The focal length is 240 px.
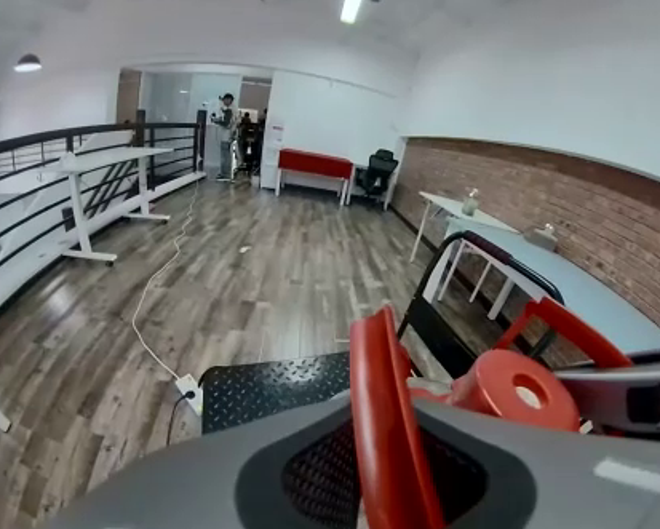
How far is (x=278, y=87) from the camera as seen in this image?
12.388 ft

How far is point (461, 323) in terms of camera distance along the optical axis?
158.2 centimetres

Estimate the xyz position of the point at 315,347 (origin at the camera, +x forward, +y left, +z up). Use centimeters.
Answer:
(125.2, 8.4, -44.2)

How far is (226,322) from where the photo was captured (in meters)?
1.323

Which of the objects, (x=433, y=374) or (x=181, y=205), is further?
(x=181, y=205)

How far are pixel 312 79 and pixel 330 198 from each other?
2188 millimetres

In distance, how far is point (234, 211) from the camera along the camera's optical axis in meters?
2.915

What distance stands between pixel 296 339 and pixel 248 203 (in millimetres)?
2532

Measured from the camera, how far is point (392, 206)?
4373 millimetres

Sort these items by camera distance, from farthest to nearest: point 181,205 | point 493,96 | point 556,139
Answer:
point 181,205 > point 493,96 > point 556,139

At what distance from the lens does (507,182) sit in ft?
5.445

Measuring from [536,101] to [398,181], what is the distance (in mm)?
2982

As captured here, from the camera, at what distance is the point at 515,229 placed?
61.16 inches

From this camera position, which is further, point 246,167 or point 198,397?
point 246,167

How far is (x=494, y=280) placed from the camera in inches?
67.56

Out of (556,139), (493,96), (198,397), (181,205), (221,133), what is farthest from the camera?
(221,133)

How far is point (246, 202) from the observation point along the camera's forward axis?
3.343m

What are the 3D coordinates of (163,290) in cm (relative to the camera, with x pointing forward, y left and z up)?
(146.3, 108.9, -15.4)

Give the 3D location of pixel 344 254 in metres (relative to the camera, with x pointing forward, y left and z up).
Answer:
(2.330, -0.136, 0.094)

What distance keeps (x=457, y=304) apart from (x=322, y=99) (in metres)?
4.063

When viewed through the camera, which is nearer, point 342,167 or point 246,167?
point 342,167

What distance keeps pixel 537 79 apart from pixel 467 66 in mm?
1263

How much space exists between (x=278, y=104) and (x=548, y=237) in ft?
14.628
